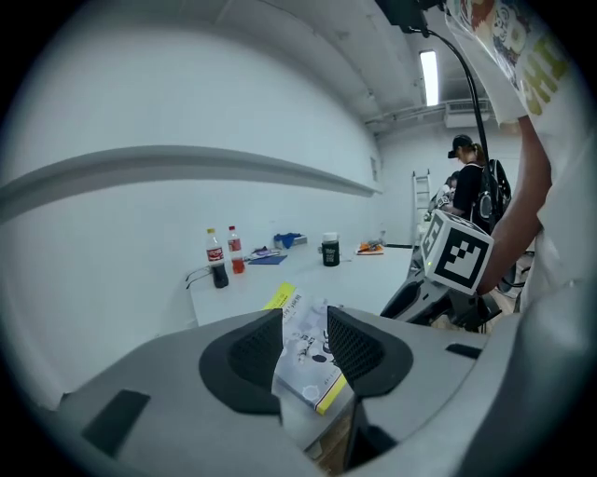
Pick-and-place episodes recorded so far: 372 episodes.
Operator: Estimate the true distance between the spot at pixel (198,156) and the book located at (308,359). A rough figure will do.
Robot: My estimate is 1.17 metres.
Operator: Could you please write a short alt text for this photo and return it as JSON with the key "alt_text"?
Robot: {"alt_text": "Fisheye view past a gripper's dark jaws toward a white table with bottles and other items, with people at the right."}
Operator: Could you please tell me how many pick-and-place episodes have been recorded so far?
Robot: So far, 372 episodes have been recorded.
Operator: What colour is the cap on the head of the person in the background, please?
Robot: Black.
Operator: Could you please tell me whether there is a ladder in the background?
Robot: Yes, there is.
Operator: Of the book located at (308,359) and the spot at pixel (201,233), which one is farther from the camera?
Robot: The spot at pixel (201,233), it's more distant.
Operator: How far is the spot at pixel (298,313) from me, looking through this camera? A rough figure will do.
Robot: The spot at pixel (298,313) sits about 0.31 metres away.
